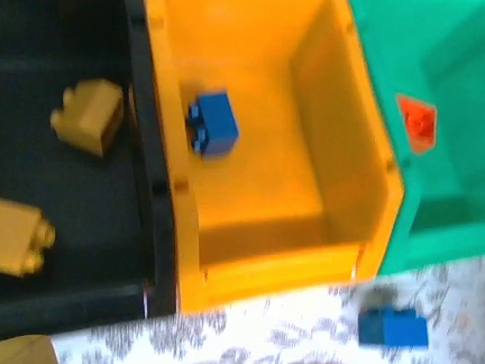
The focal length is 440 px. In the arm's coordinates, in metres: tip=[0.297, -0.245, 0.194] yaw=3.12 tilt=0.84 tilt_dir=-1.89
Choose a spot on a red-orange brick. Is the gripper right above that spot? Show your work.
Red-orange brick: pixel (416, 116)
Going straight down, the gripper lands at: (178, 350)
Error right in the picture: about 0.162 m
Error up in the picture: about 0.162 m
Picture right, in the arm's axes = (cos(yaw), sin(yaw)) = (cos(3.12), sin(3.12)) = (-1.000, 0.022)
Picture up, in the arm's axes = (-sin(yaw), cos(yaw)) = (-0.022, -1.000)
Move = error right * picture right + error up * picture up = 0.162 * (-1.000, 0.022) + 0.162 * (-0.022, -1.000) = (-0.166, -0.158) m
Goal = tip + move = (0.297, -0.245) + (-0.166, -0.158) = (0.131, -0.403) m
Distance to move = sqrt((-0.166)^2 + (-0.158)^2) = 0.229 m
Lined up (within 0.02 m)? 0.229 >= 0.02, so no
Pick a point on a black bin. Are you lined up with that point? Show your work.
Black bin: pixel (14, 58)
Going straight down, the gripper lands at: (178, 350)
Error right in the picture: about -0.110 m
Error up in the picture: about 0.170 m
Picture right, in the arm's axes = (cos(yaw), sin(yaw)) = (cos(3.12), sin(3.12)) = (-1.000, 0.022)
Picture up, in the arm's axes = (-sin(yaw), cos(yaw)) = (-0.022, -1.000)
Move = error right * picture right + error up * picture up = -0.110 * (-1.000, 0.022) + 0.170 * (-0.022, -1.000) = (0.106, -0.172) m
Goal = tip + move = (0.297, -0.245) + (0.106, -0.172) = (0.403, -0.417) m
Distance to move = sqrt(0.106^2 + (-0.172)^2) = 0.202 m
Lined up (within 0.02 m)? 0.202 >= 0.02, so no
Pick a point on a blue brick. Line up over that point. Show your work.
Blue brick: pixel (211, 125)
Going straight down, the gripper lands at: (178, 350)
Error right in the picture: about 0.008 m
Error up in the picture: about 0.127 m
Picture right, in the arm's axes = (cos(yaw), sin(yaw)) = (cos(3.12), sin(3.12)) = (-1.000, 0.022)
Picture up, in the arm's axes = (-sin(yaw), cos(yaw)) = (-0.022, -1.000)
Move = error right * picture right + error up * picture up = 0.008 * (-1.000, 0.022) + 0.127 * (-0.022, -1.000) = (-0.011, -0.127) m
Goal = tip + move = (0.297, -0.245) + (-0.011, -0.127) = (0.286, -0.372) m
Distance to move = sqrt((-0.011)^2 + (-0.127)^2) = 0.127 m
Already lined up (within 0.02 m)? 0.127 >= 0.02, so no
